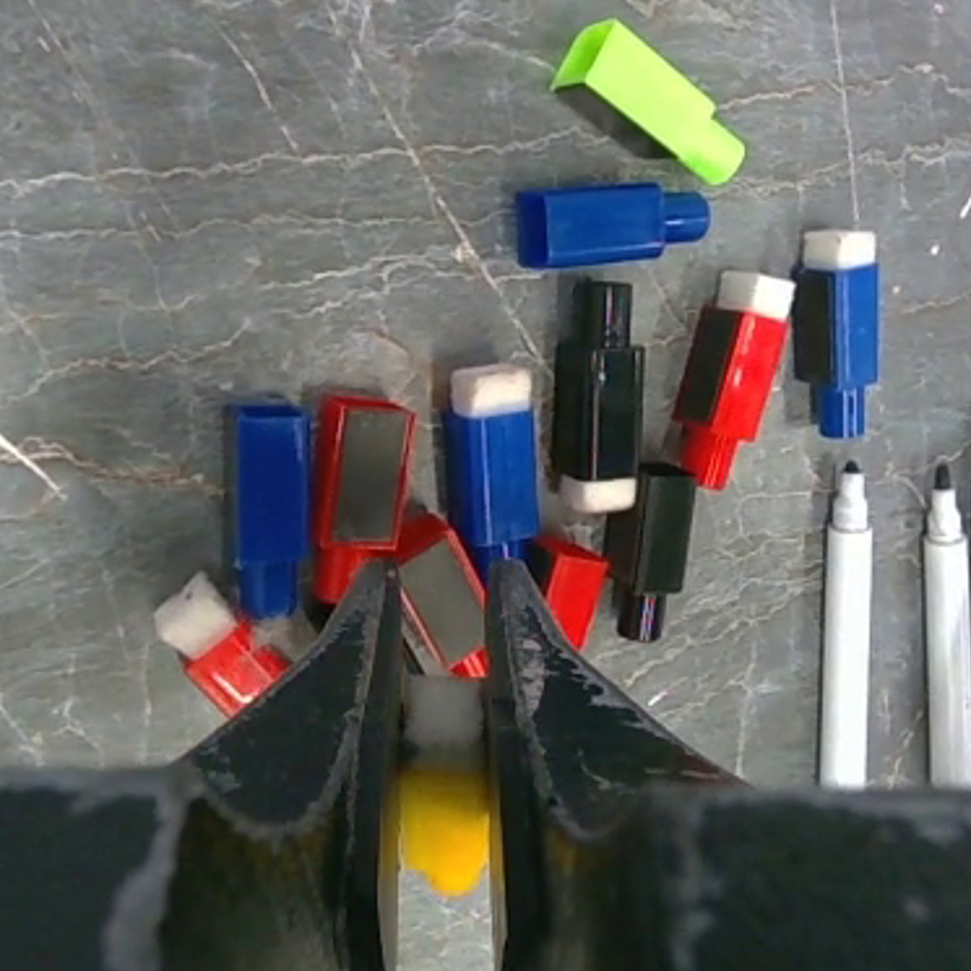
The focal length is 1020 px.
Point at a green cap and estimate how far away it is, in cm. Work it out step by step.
Pixel: (607, 61)
Edge pixels: (571, 47), (743, 150)
Size in pixels = √((743 − 571)² + (150 − 47)²) = 200 px
Actual size ≈ 3.5 cm
Distance = focal length × actual size / size in pixels = 1020 × 3.5 / 200 = 17.9 cm
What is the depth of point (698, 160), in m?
0.18
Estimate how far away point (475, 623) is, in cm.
17.5
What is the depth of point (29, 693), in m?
0.16
